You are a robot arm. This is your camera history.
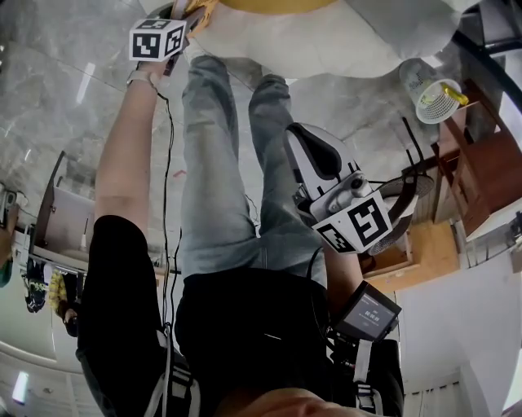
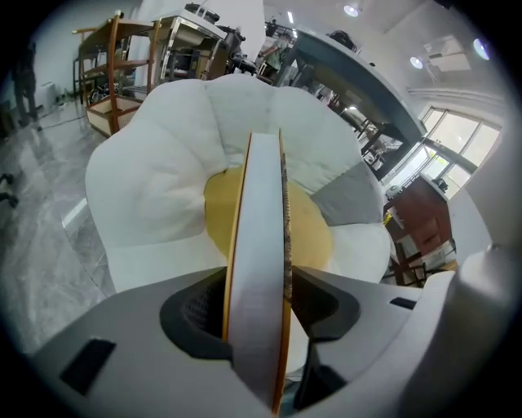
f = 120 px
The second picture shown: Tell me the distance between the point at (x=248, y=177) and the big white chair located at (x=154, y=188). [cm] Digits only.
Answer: 17
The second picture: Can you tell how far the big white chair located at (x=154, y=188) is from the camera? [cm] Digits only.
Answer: 16
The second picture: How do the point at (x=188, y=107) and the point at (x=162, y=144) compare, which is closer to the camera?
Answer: point at (x=162, y=144)
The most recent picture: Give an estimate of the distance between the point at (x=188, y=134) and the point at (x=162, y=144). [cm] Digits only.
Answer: 6
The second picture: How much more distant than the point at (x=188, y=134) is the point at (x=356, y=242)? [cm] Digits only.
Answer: 11
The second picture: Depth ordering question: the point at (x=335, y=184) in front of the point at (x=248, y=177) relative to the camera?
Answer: No.
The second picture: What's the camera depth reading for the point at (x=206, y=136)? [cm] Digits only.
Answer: 26
